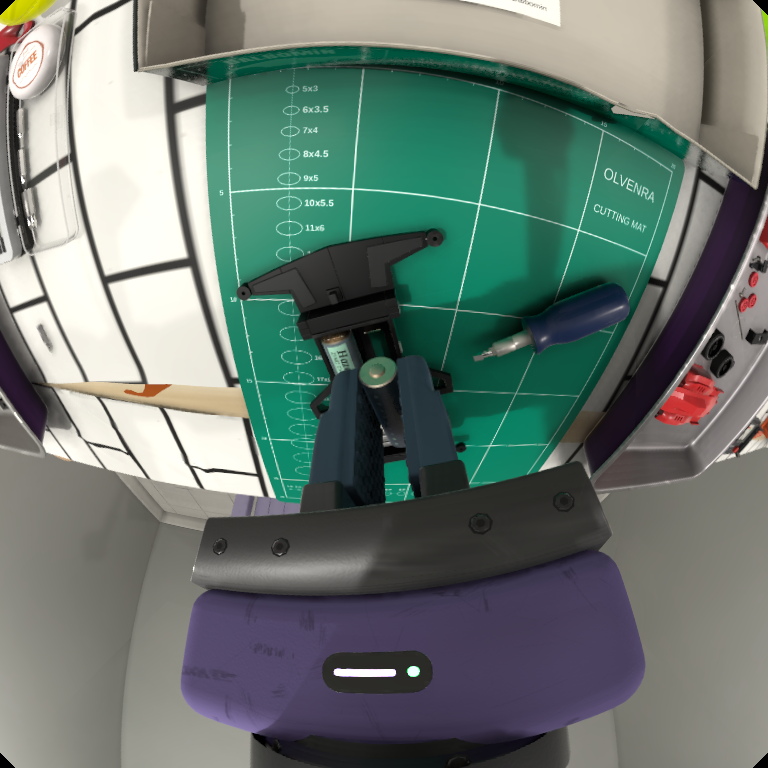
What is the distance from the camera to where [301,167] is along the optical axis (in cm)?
9.9

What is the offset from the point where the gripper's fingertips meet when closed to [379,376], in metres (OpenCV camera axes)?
(-0.004, -0.009, -0.018)

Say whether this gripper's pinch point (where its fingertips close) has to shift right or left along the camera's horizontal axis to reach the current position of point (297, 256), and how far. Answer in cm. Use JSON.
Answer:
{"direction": "left", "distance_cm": 3.8}

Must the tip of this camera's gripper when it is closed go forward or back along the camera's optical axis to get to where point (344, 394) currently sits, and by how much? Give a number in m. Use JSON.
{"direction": "back", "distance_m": 0.023}

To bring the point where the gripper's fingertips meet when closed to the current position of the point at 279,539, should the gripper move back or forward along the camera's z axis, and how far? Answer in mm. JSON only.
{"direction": "back", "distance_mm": 67}

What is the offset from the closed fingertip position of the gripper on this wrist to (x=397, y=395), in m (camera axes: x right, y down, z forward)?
(0.003, -0.002, -0.012)

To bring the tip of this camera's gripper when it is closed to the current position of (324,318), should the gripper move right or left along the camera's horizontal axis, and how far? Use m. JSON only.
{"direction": "left", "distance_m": 0.027}

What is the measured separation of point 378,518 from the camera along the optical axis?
6.4cm

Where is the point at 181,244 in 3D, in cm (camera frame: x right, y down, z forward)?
(-9.1, -6.3, 11.5)

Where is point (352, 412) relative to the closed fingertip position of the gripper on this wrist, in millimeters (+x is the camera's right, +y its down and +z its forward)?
(-12, 3, -30)

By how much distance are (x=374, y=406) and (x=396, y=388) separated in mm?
13

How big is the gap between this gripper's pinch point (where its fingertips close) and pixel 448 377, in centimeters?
4.5

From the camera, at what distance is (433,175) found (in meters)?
0.10

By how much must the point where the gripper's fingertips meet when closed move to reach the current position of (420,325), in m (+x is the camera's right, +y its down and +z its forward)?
(0.015, -0.034, 0.017)

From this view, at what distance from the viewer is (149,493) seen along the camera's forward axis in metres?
1.79

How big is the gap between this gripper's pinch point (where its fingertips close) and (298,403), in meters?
0.07

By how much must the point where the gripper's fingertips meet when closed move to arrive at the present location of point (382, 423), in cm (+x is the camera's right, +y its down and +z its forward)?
(-0.3, 1.1, 0.3)

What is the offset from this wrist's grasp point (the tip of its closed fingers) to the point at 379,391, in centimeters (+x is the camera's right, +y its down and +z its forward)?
(-0.4, -0.3, -1.8)

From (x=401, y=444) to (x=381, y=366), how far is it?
47mm
